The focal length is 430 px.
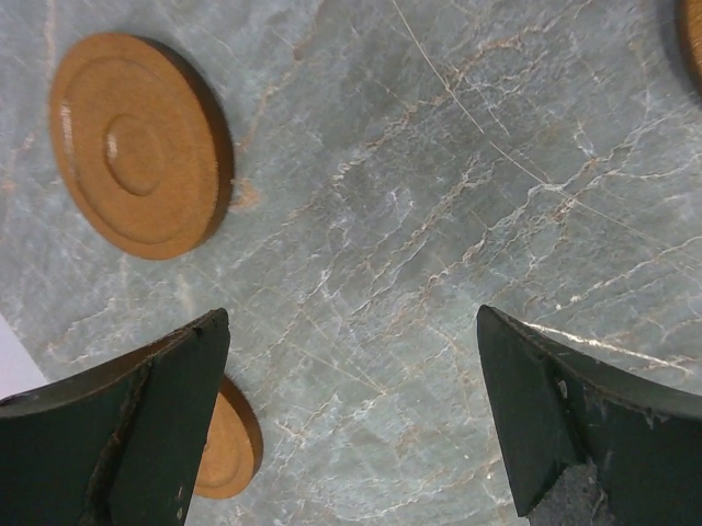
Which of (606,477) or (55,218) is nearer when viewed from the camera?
(606,477)

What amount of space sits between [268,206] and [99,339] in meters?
0.179

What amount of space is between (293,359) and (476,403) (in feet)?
0.319

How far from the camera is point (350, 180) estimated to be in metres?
0.186

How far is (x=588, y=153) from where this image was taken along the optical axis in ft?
0.491

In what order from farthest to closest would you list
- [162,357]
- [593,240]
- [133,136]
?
[133,136] → [593,240] → [162,357]

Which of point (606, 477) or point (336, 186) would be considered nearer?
point (606, 477)

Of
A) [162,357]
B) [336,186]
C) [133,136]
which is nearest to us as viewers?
[162,357]

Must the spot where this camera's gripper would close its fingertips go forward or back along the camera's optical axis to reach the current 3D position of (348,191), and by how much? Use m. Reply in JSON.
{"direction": "forward", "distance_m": 0.039}

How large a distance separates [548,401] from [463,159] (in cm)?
10.1

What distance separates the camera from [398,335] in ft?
0.668

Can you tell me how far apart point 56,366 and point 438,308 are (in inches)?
11.95

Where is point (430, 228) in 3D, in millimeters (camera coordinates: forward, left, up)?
(180, -30, 15)

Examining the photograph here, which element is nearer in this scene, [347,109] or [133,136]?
[347,109]

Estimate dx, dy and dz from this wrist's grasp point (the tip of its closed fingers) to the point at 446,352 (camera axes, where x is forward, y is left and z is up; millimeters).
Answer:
(48, -43, -21)

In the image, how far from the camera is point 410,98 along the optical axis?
165 millimetres

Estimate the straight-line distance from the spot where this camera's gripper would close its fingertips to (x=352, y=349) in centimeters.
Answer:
7.1

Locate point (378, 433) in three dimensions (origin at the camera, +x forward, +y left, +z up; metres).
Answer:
(0.229, -0.011, -0.090)

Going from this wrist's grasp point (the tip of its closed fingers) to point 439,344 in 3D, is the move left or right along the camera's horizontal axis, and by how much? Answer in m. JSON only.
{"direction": "right", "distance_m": 0.039}

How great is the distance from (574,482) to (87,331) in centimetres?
31.2

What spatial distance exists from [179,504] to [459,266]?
12.9 centimetres

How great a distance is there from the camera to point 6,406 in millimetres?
69

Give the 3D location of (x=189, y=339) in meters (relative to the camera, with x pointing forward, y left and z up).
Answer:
(0.115, 0.045, -0.020)

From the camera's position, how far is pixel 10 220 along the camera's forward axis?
28.4 centimetres

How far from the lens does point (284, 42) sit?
0.576 feet

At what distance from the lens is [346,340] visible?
0.216m

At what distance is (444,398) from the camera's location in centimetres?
20.6
